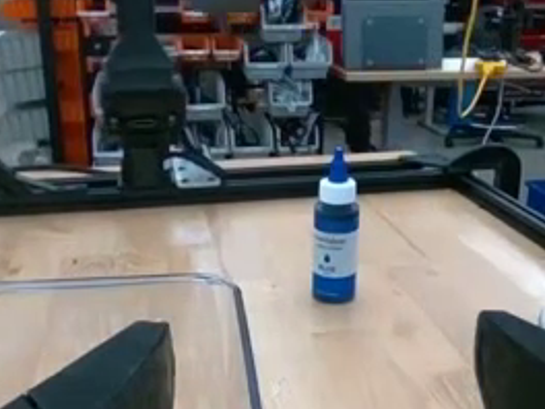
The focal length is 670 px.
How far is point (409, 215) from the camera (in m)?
0.680
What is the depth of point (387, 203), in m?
0.716
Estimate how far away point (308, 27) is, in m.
2.103
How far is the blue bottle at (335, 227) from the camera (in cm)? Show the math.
Physical size ≈ 11.2 cm
Opposite edges: (335, 149), (335, 302)
Apparent size = 302 − 149 = 153 px
Distance = focal length × physical size ÷ apparent size = 670 × 11.2 ÷ 153 = 49.0 cm
